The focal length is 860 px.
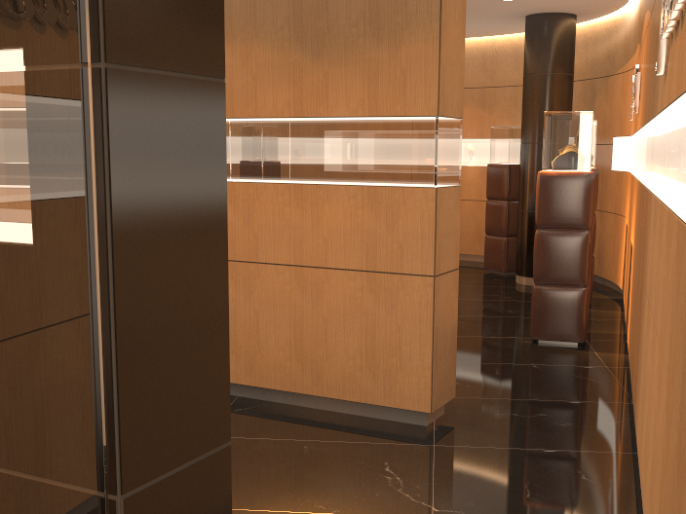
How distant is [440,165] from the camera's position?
501 cm

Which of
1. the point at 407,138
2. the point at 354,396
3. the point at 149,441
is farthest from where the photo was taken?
the point at 354,396

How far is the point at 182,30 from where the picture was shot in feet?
6.19

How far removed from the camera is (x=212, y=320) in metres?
2.04

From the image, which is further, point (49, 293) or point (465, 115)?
point (465, 115)

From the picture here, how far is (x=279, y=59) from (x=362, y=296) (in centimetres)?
154

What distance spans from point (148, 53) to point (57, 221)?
0.42 m

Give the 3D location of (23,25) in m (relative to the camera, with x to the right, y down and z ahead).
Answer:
(-0.54, -0.39, 1.50)

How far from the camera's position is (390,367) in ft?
17.1

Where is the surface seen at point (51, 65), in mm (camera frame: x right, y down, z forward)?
(-522, -342, 1573)

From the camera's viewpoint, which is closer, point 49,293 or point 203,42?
point 49,293

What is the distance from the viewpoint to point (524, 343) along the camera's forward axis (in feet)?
24.7

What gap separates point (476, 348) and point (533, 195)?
394 cm

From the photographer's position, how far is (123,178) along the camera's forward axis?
1747 millimetres

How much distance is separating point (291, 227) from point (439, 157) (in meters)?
1.07

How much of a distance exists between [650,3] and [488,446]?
11.5 feet

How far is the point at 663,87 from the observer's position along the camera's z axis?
405cm

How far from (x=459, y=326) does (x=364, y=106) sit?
3.62 m

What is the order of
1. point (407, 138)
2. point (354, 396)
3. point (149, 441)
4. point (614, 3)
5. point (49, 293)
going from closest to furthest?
point (49, 293), point (149, 441), point (407, 138), point (354, 396), point (614, 3)

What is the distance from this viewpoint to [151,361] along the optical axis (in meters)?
1.85

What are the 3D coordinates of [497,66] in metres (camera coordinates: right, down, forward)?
(2.25, -2.77, 12.64)

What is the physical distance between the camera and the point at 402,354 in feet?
17.0

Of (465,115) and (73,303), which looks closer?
(73,303)
